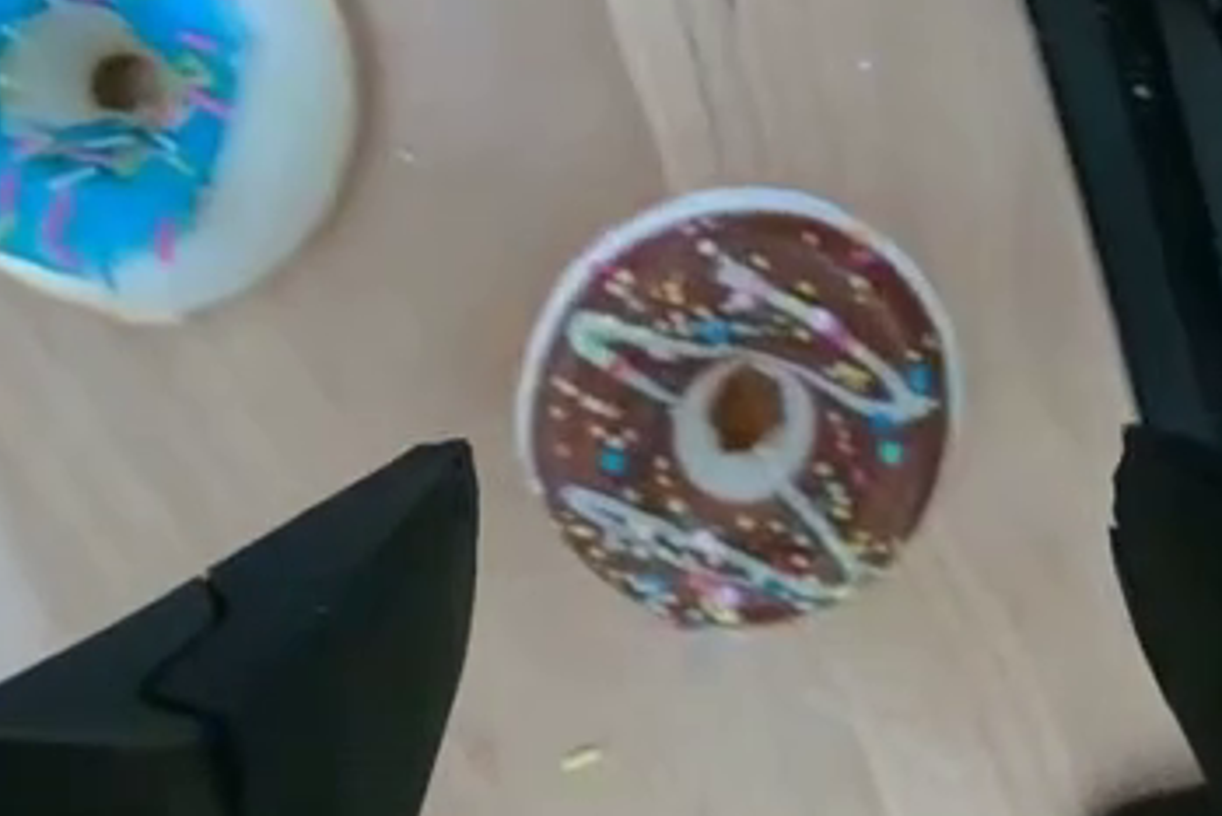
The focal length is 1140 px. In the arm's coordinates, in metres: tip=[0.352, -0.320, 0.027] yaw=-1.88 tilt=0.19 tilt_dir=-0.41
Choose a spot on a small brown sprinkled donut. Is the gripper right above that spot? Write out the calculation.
Small brown sprinkled donut: at (737, 411)
Going straight down, the gripper lands at: (776, 431)
Gap right in the picture ≈ -0.005 m
Gap up in the picture ≈ 0.003 m
Picture right, in the arm's axes = (cos(yaw), sin(yaw)) = (cos(-1.88), sin(-1.88)) = (-0.304, -0.953)
Picture up, in the arm's axes = (-sin(yaw), cos(yaw)) = (0.953, -0.304)
Move = gap right · picture right + gap up · picture up = -0.005 · (-0.304, -0.953) + 0.003 · (0.953, -0.304) = (0.004, 0.004) m
New position = tip + move = (0.352, -0.320) + (0.004, 0.004) = (0.356, -0.316) m
Length of the move = √(0.004² + 0.004²) = 0.006 m
Lined up (within 0.02 m)? 0.006 < 0.02, so yes
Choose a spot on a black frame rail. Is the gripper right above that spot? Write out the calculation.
Black frame rail: at (1146, 78)
Going straight down, the gripper lands at: (776, 431)
Gap right in the picture ≈ 0.044 m
Gap up in the picture ≈ 0.036 m
Picture right, in the arm's axes = (cos(yaw), sin(yaw)) = (cos(-1.88), sin(-1.88)) = (-0.304, -0.953)
Picture up, in the arm's axes = (-sin(yaw), cos(yaw)) = (0.953, -0.304)
Move = gap right · picture right + gap up · picture up = 0.044 · (-0.304, -0.953) + 0.036 · (0.953, -0.304) = (0.021, -0.053) m
New position = tip + move = (0.352, -0.320) + (0.021, -0.053) = (0.373, -0.373) m
Length of the move = √(0.021² + (-0.053)²) = 0.057 m
Lined up (within 0.02 m)? 0.057 ≥ 0.02, so no
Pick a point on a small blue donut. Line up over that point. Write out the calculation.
Small blue donut: at (78, 78)
Going straight down, the gripper lands at: (776, 431)
Gap right in the picture ≈ -0.076 m
Gap up in the picture ≈ 0.038 m
Picture right, in the arm's axes = (cos(yaw), sin(yaw)) = (cos(-1.88), sin(-1.88)) = (-0.304, -0.953)
Picture up, in the arm's axes = (-sin(yaw), cos(yaw)) = (0.953, -0.304)
Move = gap right · picture right + gap up · picture up = -0.076 · (-0.304, -0.953) + 0.038 · (0.953, -0.304) = (0.059, 0.061) m
New position = tip + move = (0.352, -0.320) + (0.059, 0.061) = (0.411, -0.259) m
Length of the move = √(0.059² + 0.061²) = 0.085 m
Already lined up (within 0.02 m)? 0.085 ≥ 0.02, so no
